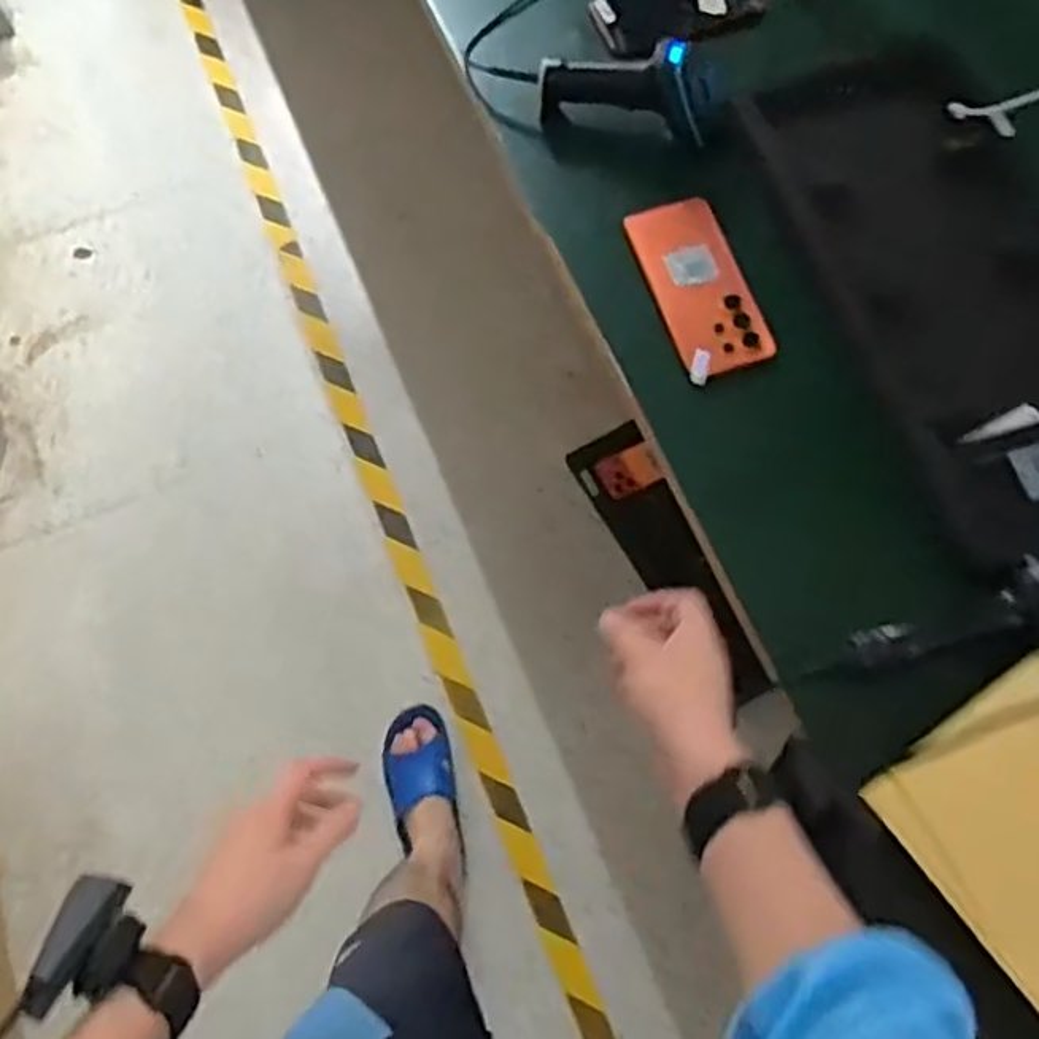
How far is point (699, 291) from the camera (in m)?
0.797
